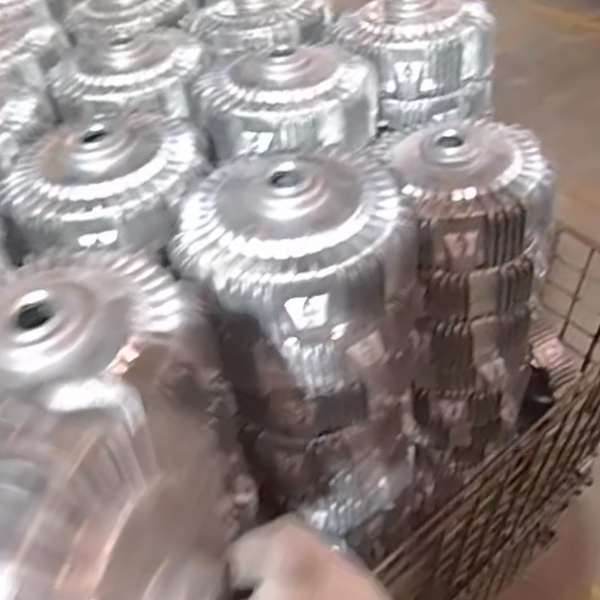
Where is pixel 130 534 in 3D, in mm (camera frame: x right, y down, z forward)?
(-60, 83, 214)

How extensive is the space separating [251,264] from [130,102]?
31.4 centimetres

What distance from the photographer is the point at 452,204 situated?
0.535 metres

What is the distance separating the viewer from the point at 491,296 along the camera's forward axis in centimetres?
58.8

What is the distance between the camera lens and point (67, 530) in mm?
192

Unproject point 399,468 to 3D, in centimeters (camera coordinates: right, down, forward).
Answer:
(10.8, 18.2, 65.8)

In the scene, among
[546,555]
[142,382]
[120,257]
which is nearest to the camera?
[142,382]

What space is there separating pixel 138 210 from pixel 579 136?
8.040 ft

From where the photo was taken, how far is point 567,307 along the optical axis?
86.8 cm

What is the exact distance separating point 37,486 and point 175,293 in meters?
0.226

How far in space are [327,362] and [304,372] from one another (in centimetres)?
2.0

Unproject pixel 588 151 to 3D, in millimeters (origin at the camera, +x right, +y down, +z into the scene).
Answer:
(1190, -615, 2417)

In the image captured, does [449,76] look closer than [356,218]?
No

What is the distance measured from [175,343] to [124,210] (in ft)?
0.548

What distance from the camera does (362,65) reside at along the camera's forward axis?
611 millimetres

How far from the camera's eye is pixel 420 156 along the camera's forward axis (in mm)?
581

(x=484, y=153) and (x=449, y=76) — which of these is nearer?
(x=484, y=153)

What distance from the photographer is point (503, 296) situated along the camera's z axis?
587mm

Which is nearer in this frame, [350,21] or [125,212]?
[125,212]

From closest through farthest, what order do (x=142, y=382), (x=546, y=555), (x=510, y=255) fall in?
(x=142, y=382), (x=510, y=255), (x=546, y=555)

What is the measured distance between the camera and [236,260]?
1.395 ft

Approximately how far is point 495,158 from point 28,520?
0.504m

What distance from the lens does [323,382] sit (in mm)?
486
